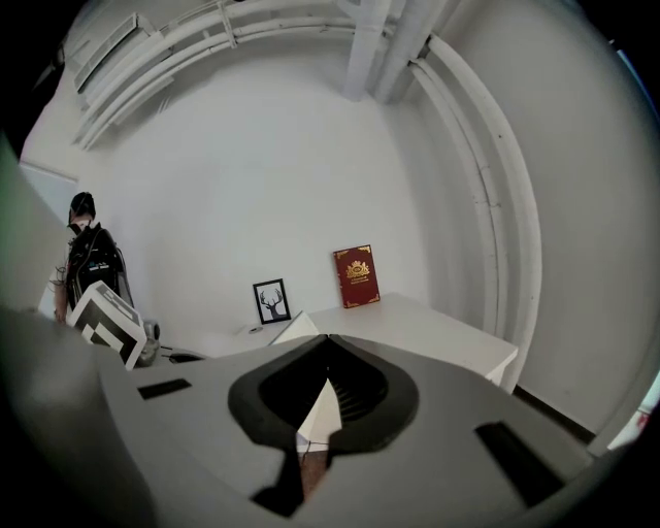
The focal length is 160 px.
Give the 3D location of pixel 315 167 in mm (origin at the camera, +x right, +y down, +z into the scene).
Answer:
(-83, -474, 721)

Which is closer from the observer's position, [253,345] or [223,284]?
[253,345]

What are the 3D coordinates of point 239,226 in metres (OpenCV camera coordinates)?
(-0.451, -0.171, 0.696)

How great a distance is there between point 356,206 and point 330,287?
41.4cm

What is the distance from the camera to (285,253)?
28.30 inches

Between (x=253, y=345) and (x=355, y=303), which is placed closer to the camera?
(x=253, y=345)

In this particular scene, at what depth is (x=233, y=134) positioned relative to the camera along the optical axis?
670mm

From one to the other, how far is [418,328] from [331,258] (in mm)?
470

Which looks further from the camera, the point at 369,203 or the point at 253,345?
the point at 369,203

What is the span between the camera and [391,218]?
0.757m

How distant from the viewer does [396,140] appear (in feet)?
2.469

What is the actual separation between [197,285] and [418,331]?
1.001 metres

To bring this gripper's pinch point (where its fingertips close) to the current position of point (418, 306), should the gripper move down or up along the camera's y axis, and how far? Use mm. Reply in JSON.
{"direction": "down", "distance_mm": 122}

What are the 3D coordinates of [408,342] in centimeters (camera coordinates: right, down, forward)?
(19.9, 21.1, 35.0)

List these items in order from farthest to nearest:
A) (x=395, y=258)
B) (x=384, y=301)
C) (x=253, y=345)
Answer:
(x=395, y=258) → (x=384, y=301) → (x=253, y=345)

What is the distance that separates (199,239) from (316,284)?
66.1 cm

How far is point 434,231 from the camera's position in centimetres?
77.7

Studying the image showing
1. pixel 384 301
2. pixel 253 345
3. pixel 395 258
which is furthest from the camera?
pixel 395 258

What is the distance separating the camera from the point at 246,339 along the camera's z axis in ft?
1.786

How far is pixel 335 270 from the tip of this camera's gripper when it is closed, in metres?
0.634

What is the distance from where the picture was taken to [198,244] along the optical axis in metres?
0.674

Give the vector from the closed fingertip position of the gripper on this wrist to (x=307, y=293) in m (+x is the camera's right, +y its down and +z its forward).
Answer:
(-0.105, 0.102, 0.623)

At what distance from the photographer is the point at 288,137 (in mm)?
703

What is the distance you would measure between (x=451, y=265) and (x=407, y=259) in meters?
0.308

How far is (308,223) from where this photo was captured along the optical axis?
0.725m

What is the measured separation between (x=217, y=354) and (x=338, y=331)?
74.2 centimetres

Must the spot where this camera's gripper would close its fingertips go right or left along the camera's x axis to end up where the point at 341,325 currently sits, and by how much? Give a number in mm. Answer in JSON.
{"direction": "right", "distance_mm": 46}
